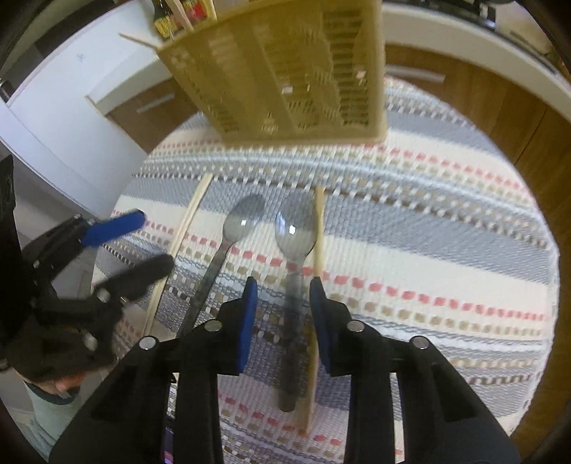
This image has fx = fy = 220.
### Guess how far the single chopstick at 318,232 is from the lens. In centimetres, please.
around 17.3 centimetres

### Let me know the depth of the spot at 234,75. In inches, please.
around 5.3 inches

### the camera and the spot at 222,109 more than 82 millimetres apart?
yes

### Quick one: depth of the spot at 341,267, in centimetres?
around 15.8 centimetres

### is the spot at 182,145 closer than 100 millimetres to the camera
no

